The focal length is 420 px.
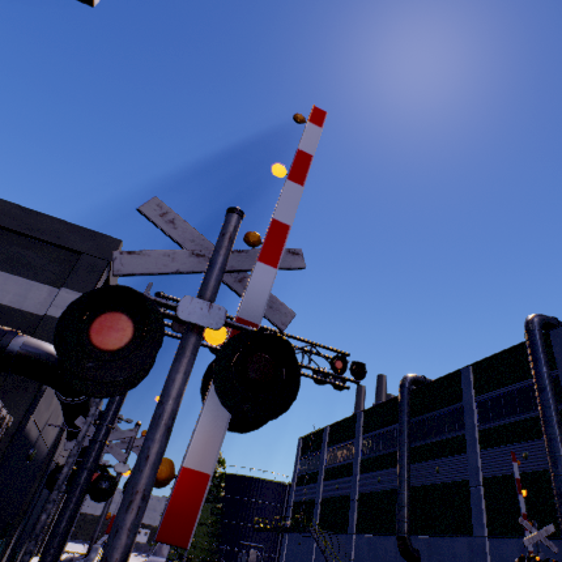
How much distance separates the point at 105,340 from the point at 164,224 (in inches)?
58.1

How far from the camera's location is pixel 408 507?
31.0m

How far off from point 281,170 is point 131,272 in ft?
7.09

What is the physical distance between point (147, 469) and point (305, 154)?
12.7 ft

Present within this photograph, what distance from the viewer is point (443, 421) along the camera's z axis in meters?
31.5

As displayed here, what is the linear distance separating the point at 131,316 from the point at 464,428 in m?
30.8

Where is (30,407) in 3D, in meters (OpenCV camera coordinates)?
(-7.21, 3.53, 13.63)

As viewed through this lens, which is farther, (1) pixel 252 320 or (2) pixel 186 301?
(1) pixel 252 320

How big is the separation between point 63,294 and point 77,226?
2.71 meters

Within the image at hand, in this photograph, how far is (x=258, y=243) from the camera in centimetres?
453

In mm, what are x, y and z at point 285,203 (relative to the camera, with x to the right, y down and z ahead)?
(69, -944, 4900)

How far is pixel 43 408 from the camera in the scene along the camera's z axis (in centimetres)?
1696

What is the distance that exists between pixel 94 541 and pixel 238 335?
12548mm

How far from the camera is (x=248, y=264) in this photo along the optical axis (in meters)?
4.52

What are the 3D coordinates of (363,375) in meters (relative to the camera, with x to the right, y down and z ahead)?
(3.11, 3.36, 15.65)

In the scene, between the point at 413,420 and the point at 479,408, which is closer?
the point at 479,408

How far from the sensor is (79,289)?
1538cm

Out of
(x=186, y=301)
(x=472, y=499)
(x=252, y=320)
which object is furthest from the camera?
(x=472, y=499)

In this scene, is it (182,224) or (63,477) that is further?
(63,477)

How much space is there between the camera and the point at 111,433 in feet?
44.6

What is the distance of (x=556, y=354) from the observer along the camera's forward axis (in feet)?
76.0

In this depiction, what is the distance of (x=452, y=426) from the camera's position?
30388mm

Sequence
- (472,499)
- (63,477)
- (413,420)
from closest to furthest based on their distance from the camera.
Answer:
(63,477), (472,499), (413,420)
